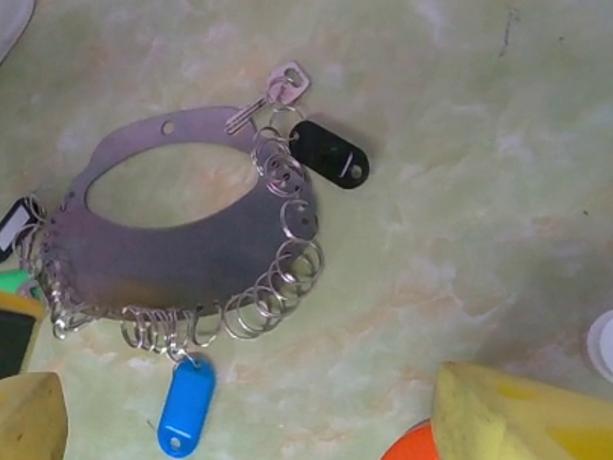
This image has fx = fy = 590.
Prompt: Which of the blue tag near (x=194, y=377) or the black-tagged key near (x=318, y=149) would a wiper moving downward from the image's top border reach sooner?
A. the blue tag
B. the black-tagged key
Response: B. the black-tagged key

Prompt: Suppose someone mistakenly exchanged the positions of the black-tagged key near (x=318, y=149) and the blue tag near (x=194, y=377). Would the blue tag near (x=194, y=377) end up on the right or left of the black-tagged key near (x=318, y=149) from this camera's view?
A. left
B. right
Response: B. right

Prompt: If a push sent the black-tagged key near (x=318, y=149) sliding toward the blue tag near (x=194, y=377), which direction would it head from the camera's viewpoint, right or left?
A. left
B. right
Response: A. left

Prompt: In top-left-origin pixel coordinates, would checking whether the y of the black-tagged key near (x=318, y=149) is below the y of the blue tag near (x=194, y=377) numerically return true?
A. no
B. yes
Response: B. yes

